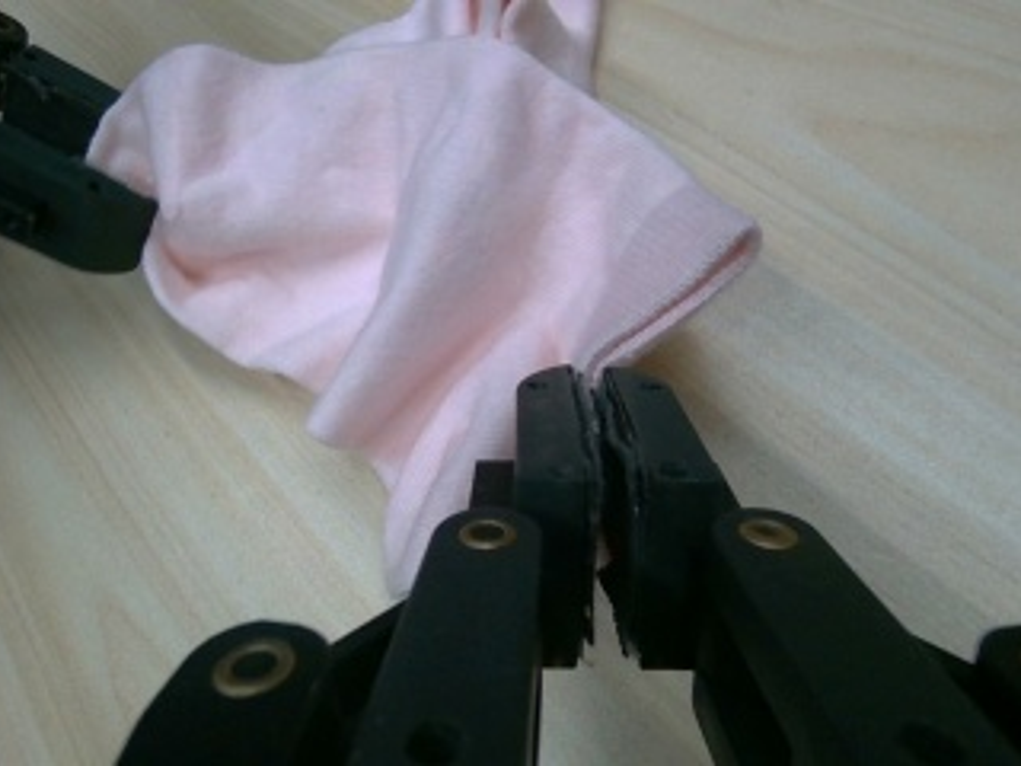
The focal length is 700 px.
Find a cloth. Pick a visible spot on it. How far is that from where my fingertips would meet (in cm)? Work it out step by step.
Where the fingertips would meet: at (583, 423), depth ≈ 11.2 cm
Cloth: at (429, 234), depth ≈ 11.0 cm
Forward = object depth - fingertip depth = 11.0 - 11.2 = -0.2 cm
Right of the fingertips ≈ -2.5 cm
Down from the fingertips ≈ -3.0 cm
Distance = √(forward² + right² + down²) = √((-0.2)² + (-2.5)² + (-3.0)²) = 3.9 cm
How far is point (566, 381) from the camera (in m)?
0.098
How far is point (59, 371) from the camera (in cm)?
17.4
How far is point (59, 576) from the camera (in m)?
0.151
